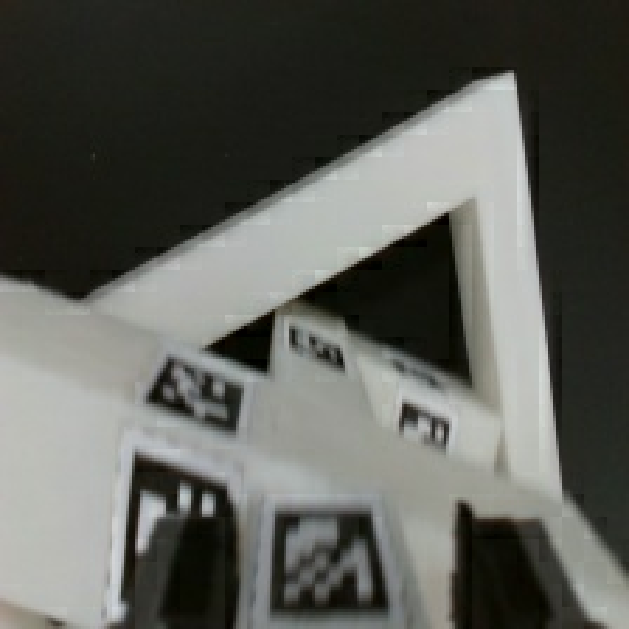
The point at (433,122) is at a depth of 16.0 cm.
Checking the point at (57,557) against the point at (63,82), the farther from the camera turns out to be the point at (63,82).
As the crow flies, the point at (433,122) to the point at (478,363) is 6.2 cm.
The z-distance from the camera to the point at (546,178) is 19.5 cm.
Seen from the camera, of the point at (478,363) and the point at (285,338) the further one is the point at (478,363).
The range from the camera to the point at (518,290) is 16.5 cm.
Measured point to point, the point at (518,290) and the point at (546,178) are 4.8 cm apart.
